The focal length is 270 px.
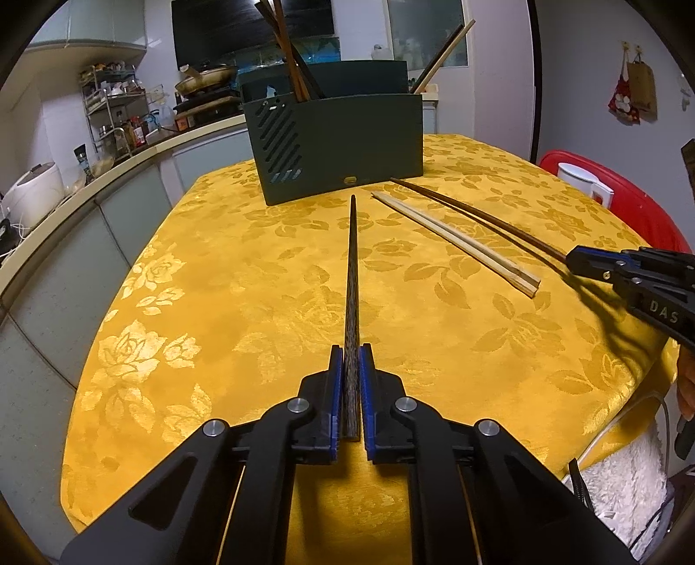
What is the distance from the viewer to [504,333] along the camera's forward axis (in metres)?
0.13

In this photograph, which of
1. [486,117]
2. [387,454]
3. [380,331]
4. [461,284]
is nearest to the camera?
[387,454]

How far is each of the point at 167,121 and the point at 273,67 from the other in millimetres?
1447

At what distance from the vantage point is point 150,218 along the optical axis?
78.0 centimetres

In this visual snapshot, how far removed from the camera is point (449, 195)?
0.28m

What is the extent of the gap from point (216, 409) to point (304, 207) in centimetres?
22.6

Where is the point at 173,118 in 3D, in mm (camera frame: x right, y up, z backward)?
(-976, 954, -1041)

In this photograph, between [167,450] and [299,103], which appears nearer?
[167,450]

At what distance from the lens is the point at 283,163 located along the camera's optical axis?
0.891 ft

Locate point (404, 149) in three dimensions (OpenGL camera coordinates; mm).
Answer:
(72, 174, -298)

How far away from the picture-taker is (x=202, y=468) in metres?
0.05

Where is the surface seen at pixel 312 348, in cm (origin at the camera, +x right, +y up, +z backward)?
(-1.9, -3.3, -14.3)

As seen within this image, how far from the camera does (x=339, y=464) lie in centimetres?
9.5

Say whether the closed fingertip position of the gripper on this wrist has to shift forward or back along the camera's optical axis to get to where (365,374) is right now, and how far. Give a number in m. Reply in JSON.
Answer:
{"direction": "back", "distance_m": 0.037}

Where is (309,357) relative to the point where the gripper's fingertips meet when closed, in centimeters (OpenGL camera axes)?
(-2.0, -0.2, -0.8)

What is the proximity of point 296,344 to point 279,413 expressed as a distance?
0.250ft

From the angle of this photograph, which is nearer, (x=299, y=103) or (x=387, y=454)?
(x=387, y=454)

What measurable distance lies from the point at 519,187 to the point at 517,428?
330mm

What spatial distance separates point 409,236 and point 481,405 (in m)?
0.15

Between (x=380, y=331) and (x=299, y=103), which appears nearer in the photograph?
(x=380, y=331)

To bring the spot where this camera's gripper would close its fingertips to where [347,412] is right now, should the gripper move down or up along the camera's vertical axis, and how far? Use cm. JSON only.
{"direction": "down", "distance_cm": 1.8}

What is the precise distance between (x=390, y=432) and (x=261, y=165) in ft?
0.94

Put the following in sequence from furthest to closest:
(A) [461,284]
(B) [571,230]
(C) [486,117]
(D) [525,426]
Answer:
1. (C) [486,117]
2. (B) [571,230]
3. (A) [461,284]
4. (D) [525,426]

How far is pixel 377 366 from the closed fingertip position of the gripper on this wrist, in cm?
1.6

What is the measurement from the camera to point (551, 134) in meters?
1.40

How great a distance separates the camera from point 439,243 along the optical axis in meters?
0.21

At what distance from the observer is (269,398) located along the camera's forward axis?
0.12 m
